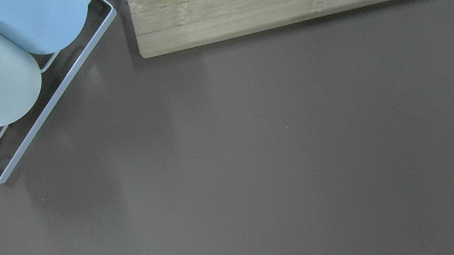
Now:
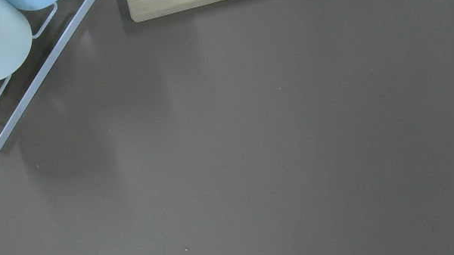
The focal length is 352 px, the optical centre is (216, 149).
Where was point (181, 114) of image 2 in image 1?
[188, 151]
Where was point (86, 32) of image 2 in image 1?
[94, 67]
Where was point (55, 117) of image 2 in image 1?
[61, 151]
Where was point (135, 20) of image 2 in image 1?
[144, 56]
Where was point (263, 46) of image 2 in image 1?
[272, 85]
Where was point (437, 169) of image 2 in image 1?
[441, 210]
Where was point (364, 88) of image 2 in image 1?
[371, 129]
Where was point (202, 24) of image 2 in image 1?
[211, 61]
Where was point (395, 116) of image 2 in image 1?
[400, 157]
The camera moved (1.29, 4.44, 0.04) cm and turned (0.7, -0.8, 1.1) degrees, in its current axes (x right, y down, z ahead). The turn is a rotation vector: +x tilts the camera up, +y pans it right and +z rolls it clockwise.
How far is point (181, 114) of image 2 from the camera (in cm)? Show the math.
Match in image 1: (188, 151)
Lens distortion: small
Without the rotation = (188, 151) rotated by (-0.7, 0.8, -1.1) degrees = (193, 156)
Disparity in y = 156 - 114 = 42 px
Pixels from centre = 156 - 149 = 7 px
Depth = (focal length * move down - pixels from centre * move ahead) / disparity = (352 * 4.44 - 7 * 0.04) / 42 = (1562.88 - 0.28) / 42 = 1562.6 / 42 = 37.2 cm
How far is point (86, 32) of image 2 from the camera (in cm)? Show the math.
Match in image 1: (94, 67)
Lens distortion: small
Without the rotation = (94, 67) rotated by (-0.7, 0.8, -1.1) degrees = (98, 74)
Disparity in y = 74 - 32 = 42 px
Pixels from centre = 74 - 149 = -75 px
Depth = (focal length * move down - pixels from centre * move ahead) / disparity = (352 * 4.44 - (-75) * 0.04) / 42 = (1562.88 - (-3)) / 42 = 1565.88 / 42 = 37.3 cm
